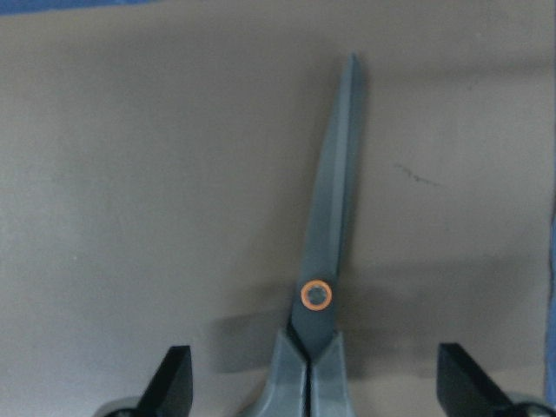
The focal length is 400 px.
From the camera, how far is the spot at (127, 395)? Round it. 16cm
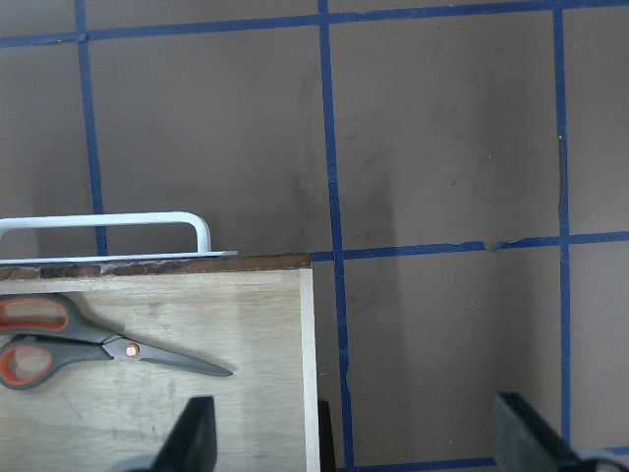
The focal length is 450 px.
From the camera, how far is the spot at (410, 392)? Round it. 49cm
